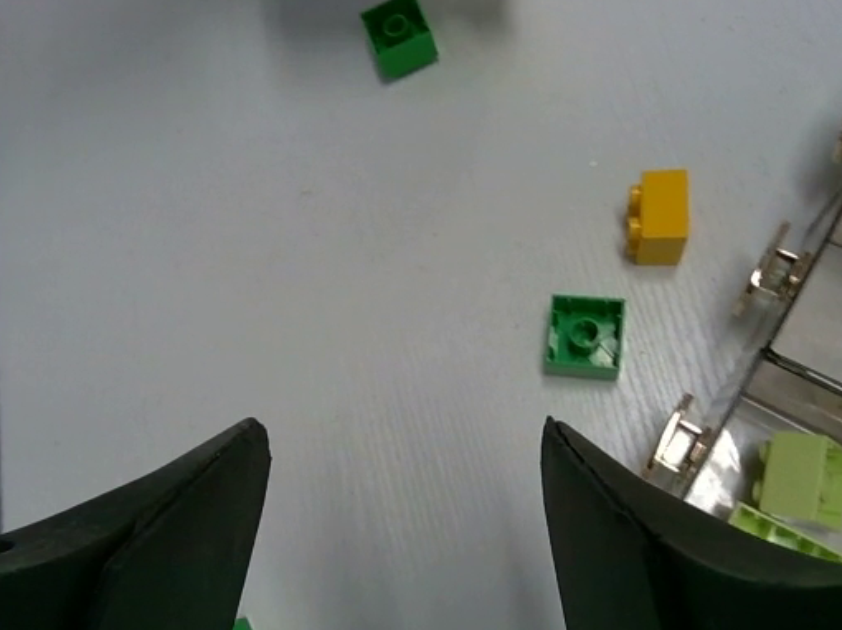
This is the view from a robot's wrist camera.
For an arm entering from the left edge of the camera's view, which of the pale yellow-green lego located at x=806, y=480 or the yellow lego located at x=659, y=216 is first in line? The yellow lego
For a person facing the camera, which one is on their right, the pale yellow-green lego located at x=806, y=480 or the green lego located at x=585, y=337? The green lego
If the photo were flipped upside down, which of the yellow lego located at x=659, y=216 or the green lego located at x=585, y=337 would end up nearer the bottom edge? The yellow lego
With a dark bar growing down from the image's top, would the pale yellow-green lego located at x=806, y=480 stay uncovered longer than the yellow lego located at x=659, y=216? Yes
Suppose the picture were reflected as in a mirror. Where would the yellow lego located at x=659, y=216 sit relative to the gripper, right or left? Left
